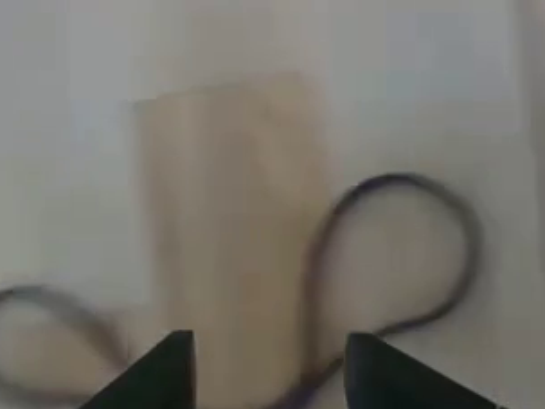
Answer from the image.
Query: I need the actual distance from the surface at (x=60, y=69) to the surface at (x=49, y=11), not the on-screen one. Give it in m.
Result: ~0.014 m.
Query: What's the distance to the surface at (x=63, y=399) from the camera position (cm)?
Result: ~14.1 cm.
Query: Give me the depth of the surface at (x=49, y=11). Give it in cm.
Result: ~13.9 cm.
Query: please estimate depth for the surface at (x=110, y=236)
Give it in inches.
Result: ~5.5 in.
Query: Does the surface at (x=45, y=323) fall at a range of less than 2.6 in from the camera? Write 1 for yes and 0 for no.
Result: 0
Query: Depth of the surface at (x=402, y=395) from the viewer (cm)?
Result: ~8.0 cm.
